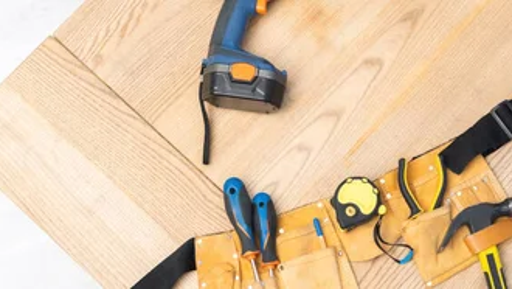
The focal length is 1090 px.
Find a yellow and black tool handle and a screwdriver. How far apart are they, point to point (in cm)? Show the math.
Yellow and black tool handle: at (407, 190), depth ~ 153.7 cm
Screwdriver: at (266, 230), depth ~ 152.2 cm
Offset across the image ~ 20.6 cm
Depth offset = 153.7 - 152.2 = 1.5 cm
Distance = sqrt(offset across the image**2 + depth offset**2) = sqrt(20.6**2 + 1.5**2) = 20.7 cm
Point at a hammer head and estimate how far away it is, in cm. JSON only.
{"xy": [481, 216], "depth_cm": 152.6}
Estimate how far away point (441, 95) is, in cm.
160.1
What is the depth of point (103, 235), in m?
1.54
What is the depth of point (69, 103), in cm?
160.0
